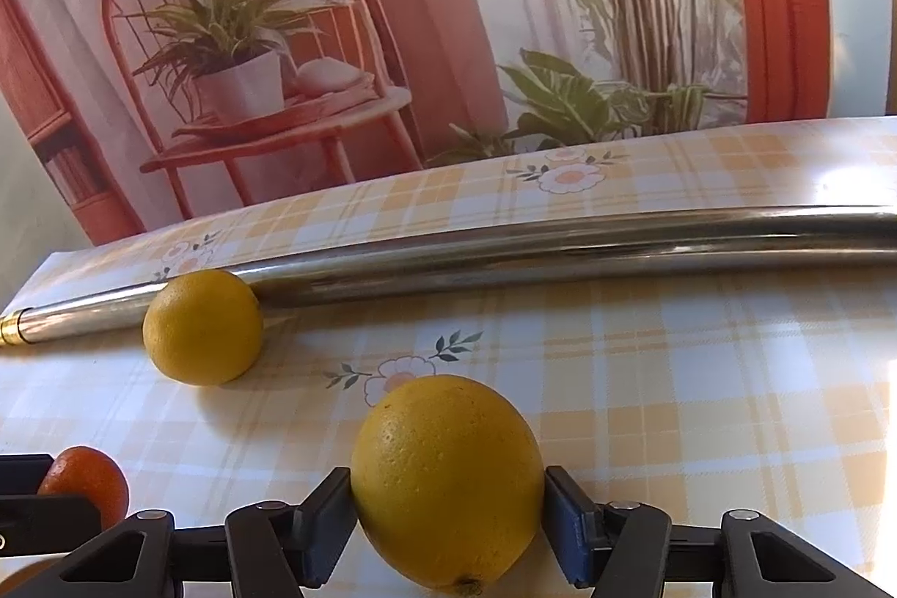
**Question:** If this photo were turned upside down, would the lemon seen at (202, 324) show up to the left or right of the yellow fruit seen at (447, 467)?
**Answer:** Right.

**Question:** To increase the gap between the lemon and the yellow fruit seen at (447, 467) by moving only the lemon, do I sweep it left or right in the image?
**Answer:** Left.

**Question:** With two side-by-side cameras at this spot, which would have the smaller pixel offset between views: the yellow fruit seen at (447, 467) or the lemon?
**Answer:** The lemon.

